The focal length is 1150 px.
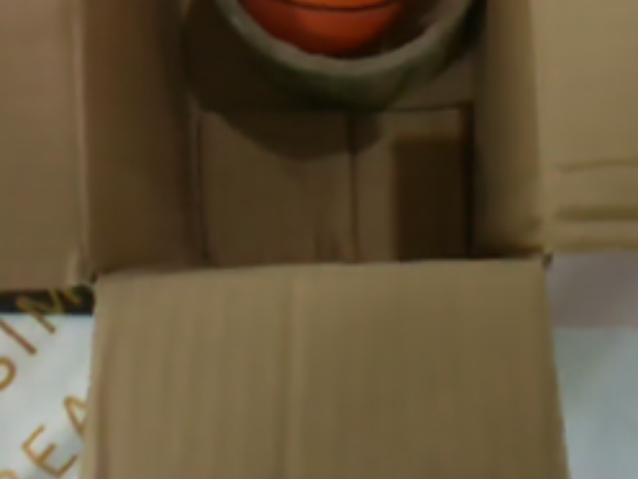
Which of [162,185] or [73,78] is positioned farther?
[162,185]

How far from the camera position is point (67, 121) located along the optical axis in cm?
27.0

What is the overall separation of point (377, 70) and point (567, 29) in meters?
0.095

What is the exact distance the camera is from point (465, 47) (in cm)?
40.2

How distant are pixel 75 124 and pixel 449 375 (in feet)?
0.341

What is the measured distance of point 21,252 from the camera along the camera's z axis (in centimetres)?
26.7

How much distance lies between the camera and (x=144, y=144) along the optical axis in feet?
1.090

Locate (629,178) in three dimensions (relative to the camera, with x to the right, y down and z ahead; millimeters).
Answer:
(69, -14, 256)

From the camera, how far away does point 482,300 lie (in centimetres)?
26.6

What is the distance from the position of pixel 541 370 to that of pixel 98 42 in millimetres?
134

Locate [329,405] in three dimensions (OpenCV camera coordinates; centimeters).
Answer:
(0.2, 3.8, 26.4)

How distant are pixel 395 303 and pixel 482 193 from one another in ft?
0.384

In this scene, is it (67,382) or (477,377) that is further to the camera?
(67,382)

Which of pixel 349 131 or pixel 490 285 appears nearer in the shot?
pixel 490 285

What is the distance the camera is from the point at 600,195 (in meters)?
0.259

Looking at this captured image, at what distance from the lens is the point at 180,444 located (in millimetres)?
264

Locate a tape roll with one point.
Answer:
(429, 26)

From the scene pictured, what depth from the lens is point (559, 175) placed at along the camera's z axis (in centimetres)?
26.3
